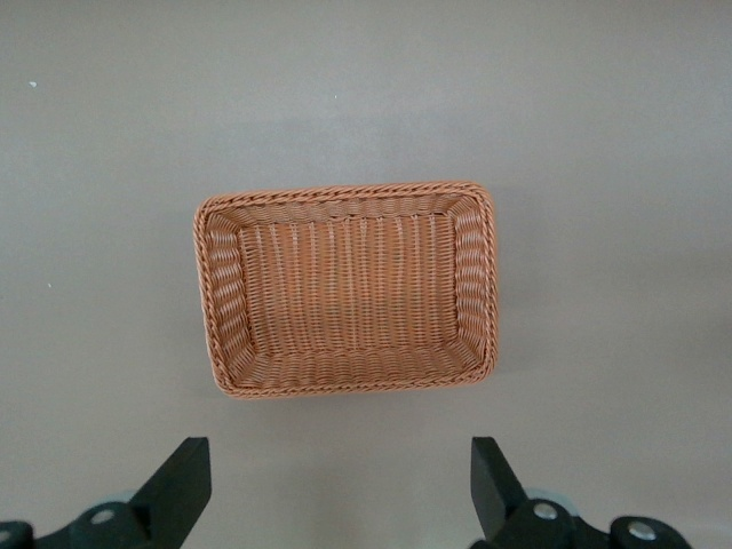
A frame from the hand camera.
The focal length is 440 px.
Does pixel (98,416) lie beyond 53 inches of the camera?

No

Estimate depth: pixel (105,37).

20.5 inches

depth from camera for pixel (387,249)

22.3 inches

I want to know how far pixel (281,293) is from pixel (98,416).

11.9 inches

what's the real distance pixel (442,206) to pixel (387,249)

3.4 inches

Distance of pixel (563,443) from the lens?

24.1 inches

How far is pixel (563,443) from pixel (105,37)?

30.8 inches

